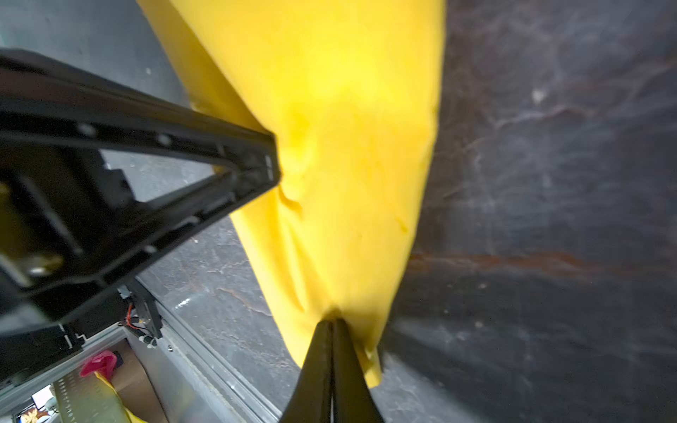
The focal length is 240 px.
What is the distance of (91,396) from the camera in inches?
20.83

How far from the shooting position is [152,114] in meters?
0.064

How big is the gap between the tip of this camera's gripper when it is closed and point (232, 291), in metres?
0.094

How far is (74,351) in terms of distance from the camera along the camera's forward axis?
28.8 cm

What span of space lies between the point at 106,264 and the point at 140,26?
0.128 meters

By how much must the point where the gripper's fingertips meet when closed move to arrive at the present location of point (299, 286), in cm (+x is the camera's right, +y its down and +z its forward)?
(-1.2, -1.8, 0.4)

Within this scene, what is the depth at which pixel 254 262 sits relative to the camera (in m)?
0.112

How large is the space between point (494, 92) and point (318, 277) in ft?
0.246

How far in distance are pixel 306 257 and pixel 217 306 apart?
5.36 inches

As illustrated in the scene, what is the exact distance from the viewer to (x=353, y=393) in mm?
61

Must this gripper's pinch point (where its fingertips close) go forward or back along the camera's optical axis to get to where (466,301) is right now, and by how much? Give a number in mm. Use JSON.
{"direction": "back", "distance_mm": 25}

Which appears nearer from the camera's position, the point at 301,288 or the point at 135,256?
the point at 135,256

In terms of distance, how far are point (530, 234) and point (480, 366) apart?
0.044m

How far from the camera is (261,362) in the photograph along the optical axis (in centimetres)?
16.8

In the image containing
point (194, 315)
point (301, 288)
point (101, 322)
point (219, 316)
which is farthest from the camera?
point (101, 322)

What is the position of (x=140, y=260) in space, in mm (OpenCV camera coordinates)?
(-61, 17, 75)

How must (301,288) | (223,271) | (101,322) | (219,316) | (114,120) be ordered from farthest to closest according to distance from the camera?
1. (101,322)
2. (219,316)
3. (223,271)
4. (301,288)
5. (114,120)

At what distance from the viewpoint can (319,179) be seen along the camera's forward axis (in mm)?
77

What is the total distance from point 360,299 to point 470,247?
4.0 centimetres

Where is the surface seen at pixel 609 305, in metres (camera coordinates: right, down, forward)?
(0.060, 0.021, 0.051)

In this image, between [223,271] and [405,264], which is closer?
[405,264]

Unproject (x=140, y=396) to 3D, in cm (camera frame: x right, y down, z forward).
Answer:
(-46.7, 44.4, 57.6)

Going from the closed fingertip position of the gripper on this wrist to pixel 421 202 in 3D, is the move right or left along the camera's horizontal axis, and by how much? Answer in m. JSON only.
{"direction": "right", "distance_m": 0.027}

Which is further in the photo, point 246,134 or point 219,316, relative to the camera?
point 219,316

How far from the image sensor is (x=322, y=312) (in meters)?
0.094

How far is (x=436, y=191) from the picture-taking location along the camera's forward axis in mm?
65
